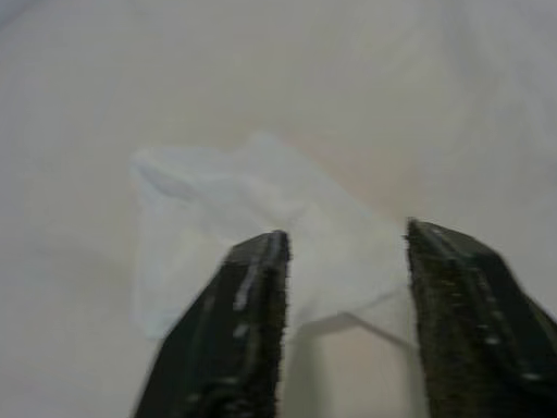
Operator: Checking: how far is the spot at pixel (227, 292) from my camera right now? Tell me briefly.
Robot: It's roughly 75 millimetres from the lens.
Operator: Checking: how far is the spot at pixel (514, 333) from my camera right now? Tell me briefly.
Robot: It's roughly 61 millimetres from the lens.
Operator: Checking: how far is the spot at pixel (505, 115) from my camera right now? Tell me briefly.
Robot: It's roughly 166 millimetres from the lens.
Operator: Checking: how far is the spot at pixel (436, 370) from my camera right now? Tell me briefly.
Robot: It's roughly 81 millimetres from the lens.
